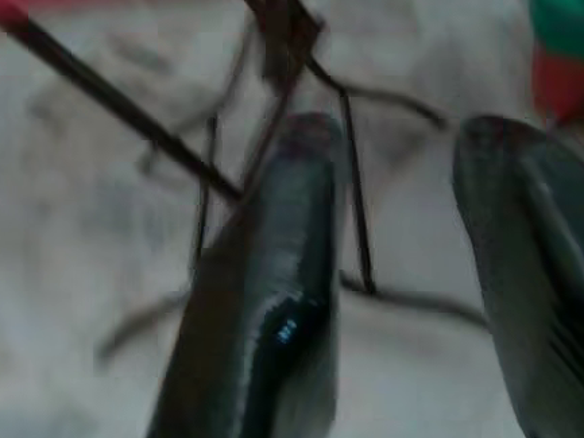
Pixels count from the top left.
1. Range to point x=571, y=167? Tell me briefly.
The depth of point x=571, y=167 is 6.8 centimetres.
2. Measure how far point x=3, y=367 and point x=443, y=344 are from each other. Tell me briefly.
The 3D distance between point x=3, y=367 and point x=443, y=344 comes to 67.3 centimetres.
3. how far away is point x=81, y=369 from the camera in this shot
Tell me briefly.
The depth at point x=81, y=369 is 86.0 centimetres.
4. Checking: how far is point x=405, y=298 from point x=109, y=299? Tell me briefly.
Point x=405, y=298 and point x=109, y=299 sit about 47.6 centimetres from each other.
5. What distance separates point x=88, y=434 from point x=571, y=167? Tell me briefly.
The straight-line distance between point x=88, y=434 and point x=571, y=167 is 87.6 centimetres.
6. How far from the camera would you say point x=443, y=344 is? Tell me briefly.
The picture puts point x=443, y=344 at a depth of 79.2 centimetres.
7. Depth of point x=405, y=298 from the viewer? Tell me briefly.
Point x=405, y=298 sits 81.3 centimetres from the camera.
